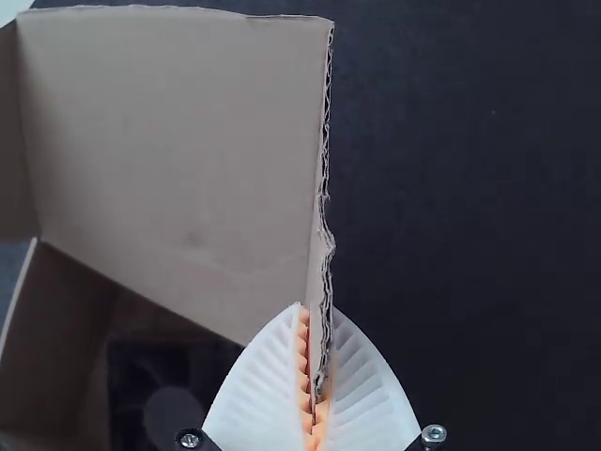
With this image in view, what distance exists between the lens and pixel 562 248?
0.845 ft

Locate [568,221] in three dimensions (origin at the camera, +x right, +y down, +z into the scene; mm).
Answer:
(149, -9, 260)

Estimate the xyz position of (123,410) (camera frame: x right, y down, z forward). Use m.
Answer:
(-0.114, 0.107, 0.285)

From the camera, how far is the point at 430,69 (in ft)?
1.026

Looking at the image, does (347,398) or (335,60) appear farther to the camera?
(335,60)

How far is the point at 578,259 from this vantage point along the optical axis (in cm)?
25.3

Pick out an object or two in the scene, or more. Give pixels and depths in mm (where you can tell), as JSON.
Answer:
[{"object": "lid", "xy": [179, 160]}, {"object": "fan", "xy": [161, 399], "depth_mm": 281}, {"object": "box", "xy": [56, 320], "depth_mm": 285}]

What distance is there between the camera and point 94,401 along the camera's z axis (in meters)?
0.313

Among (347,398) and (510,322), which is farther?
(510,322)

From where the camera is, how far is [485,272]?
268 millimetres

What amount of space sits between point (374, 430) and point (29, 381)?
0.814 feet

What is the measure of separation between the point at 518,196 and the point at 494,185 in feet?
0.053

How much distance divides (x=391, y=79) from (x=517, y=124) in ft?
0.288

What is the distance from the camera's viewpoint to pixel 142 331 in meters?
0.312

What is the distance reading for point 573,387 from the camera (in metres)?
0.234

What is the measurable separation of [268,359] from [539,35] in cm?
29.0

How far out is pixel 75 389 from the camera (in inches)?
12.08

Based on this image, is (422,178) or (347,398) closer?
(347,398)
